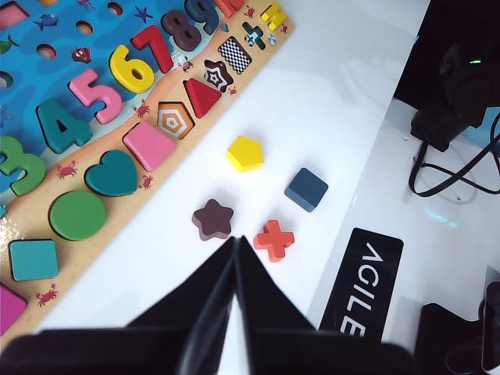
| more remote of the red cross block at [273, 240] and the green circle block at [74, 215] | red cross block |
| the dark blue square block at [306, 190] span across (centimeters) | 3 |
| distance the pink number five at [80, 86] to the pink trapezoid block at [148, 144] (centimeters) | 7 |
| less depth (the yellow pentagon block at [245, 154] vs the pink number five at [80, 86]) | pink number five |
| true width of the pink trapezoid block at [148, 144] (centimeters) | 4 |
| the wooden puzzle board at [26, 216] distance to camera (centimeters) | 24 |
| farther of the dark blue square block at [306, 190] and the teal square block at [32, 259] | dark blue square block |
